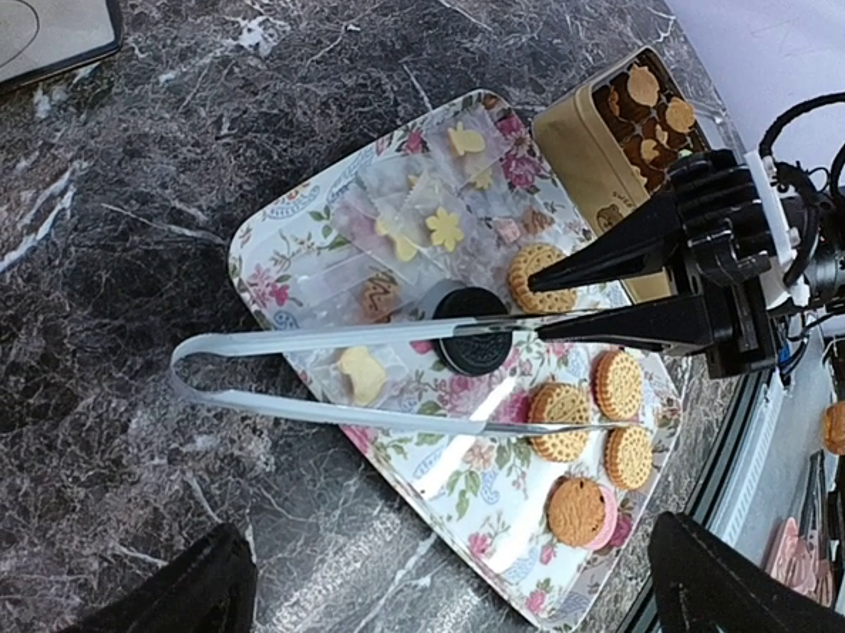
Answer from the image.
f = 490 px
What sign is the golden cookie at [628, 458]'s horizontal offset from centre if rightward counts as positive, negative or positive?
Positive
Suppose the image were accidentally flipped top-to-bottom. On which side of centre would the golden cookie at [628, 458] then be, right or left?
Right
